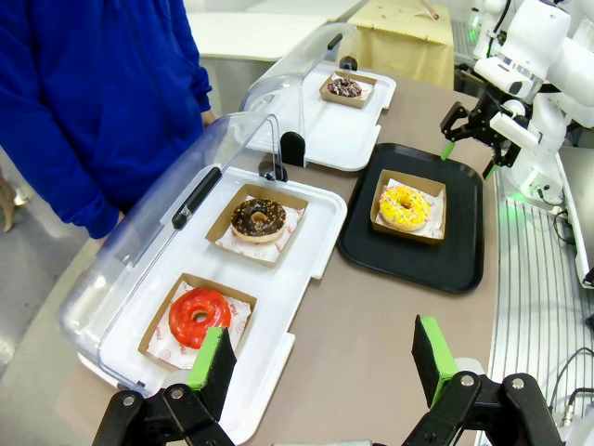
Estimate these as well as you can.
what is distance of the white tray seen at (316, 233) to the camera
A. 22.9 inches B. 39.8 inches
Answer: A. 22.9 inches
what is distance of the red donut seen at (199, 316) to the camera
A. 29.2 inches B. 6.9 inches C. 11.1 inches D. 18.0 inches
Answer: D. 18.0 inches
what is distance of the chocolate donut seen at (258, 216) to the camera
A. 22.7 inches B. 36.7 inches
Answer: A. 22.7 inches
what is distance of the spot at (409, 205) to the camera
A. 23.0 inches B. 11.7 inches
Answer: A. 23.0 inches
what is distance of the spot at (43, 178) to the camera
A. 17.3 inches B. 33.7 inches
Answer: A. 17.3 inches
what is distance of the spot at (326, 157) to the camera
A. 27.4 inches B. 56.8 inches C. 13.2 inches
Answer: A. 27.4 inches
